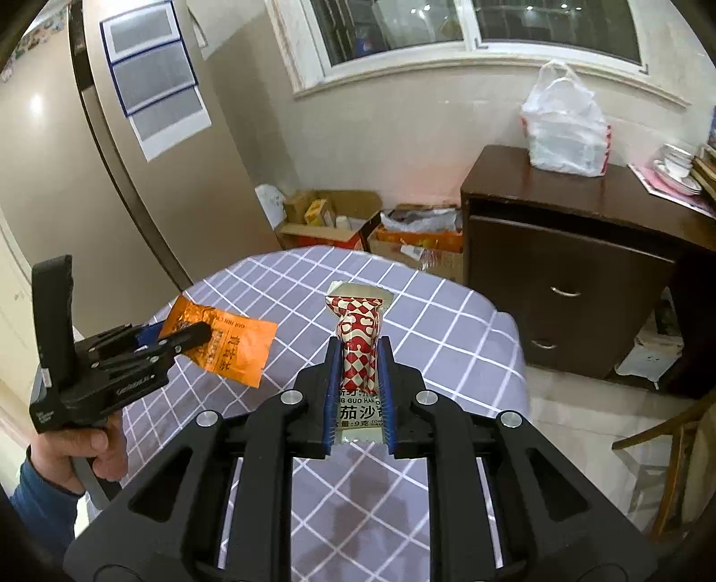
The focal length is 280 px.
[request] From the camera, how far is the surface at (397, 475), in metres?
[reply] The picture puts the surface at (397, 475) at a depth of 0.157 metres.
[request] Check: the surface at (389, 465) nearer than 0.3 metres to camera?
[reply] Yep
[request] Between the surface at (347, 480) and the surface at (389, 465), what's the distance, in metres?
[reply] Measured in 3D, the distance from the surface at (347, 480) to the surface at (389, 465) is 0.032 metres.
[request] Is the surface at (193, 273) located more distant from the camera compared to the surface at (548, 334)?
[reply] Yep
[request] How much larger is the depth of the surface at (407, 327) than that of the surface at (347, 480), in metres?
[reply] Relative to the surface at (347, 480), the surface at (407, 327) is further back by 0.096 metres.
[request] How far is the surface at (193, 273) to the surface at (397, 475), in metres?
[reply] distance from the surface at (193, 273) to the surface at (397, 475) is roughly 0.999 metres
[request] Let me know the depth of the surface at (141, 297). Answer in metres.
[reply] In camera coordinates, the surface at (141, 297) has a depth of 0.732 metres.
